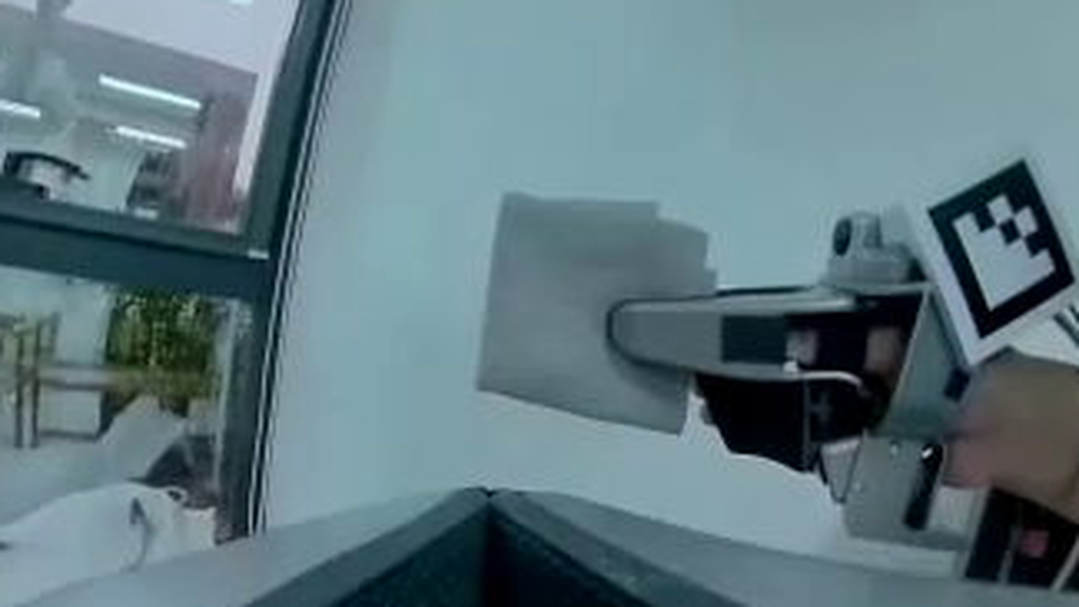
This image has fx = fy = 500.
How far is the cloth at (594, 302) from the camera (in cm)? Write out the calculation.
Actual size ≈ 10.2 cm
Opposite edges: (573, 412), (615, 200)
Size in the image = √((615 - 573)² + (412 - 200)²) = 216 px
Distance from the camera = focal length × actual size / size in the image = 500 × 10.2 / 216 = 23.6 cm
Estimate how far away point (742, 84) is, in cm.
113.3
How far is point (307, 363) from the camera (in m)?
0.669
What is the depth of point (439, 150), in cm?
62.7
